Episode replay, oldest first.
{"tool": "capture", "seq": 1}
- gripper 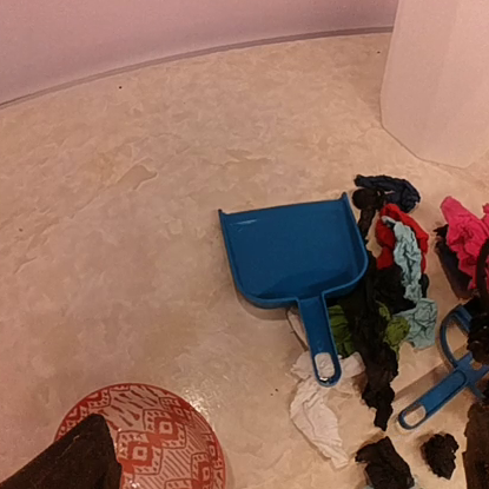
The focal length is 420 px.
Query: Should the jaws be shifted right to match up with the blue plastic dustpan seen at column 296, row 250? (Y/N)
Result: Y
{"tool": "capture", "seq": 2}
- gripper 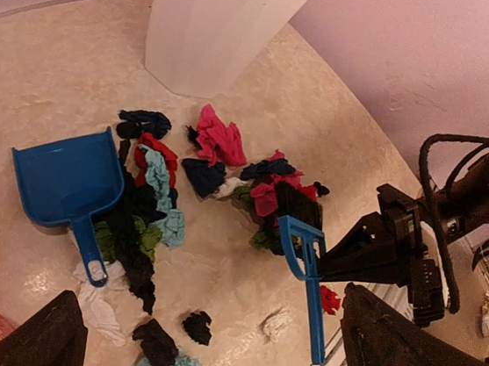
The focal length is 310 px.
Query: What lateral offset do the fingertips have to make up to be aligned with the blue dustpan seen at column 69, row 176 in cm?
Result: Around 16 centimeters to the left.
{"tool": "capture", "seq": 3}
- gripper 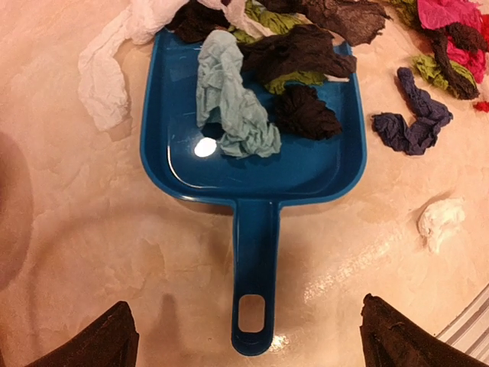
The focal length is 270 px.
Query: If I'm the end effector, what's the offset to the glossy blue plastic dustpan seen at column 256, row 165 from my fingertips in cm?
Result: Travel 1 centimeter to the right, 3 centimeters up and 7 centimeters forward.
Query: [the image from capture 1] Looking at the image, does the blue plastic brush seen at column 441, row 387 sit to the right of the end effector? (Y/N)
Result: Y
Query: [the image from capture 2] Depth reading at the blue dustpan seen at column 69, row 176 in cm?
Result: I'd say 34 centimeters.
